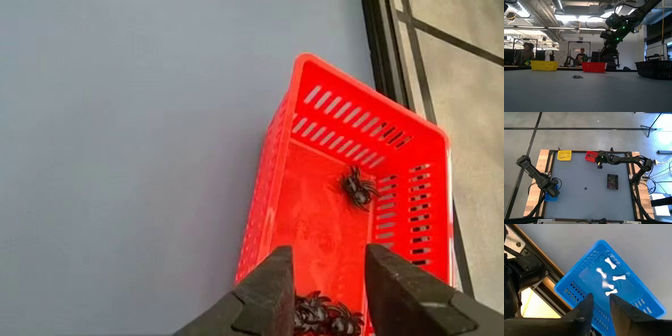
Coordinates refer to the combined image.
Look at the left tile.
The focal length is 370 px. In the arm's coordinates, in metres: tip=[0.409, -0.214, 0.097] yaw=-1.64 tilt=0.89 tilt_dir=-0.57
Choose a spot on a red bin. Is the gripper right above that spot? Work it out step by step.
Red bin: pixel (302, 170)
Spot straight below the gripper: (213, 303)
Error right in the picture ≈ 0.050 m
Error up in the picture ≈ 0.086 m
Picture right, in the arm's axes = (cos(yaw), sin(yaw)) = (cos(-1.64), sin(-1.64)) = (-0.069, -0.998)
Picture up, in the arm's axes = (-sin(yaw), cos(yaw)) = (0.998, -0.069)
Move = error right × picture right + error up × picture up = 0.050 × (-0.069, -0.998) + 0.086 × (0.998, -0.069) = (0.082, -0.056) m
Goal = tip + move = (0.409, -0.214) + (0.082, -0.056) = (0.491, -0.270) m
Length of the move = √(0.082² + (-0.056)²) = 0.099 m
Lined up (within 0.02 m)? 0.099 ≥ 0.02, so no
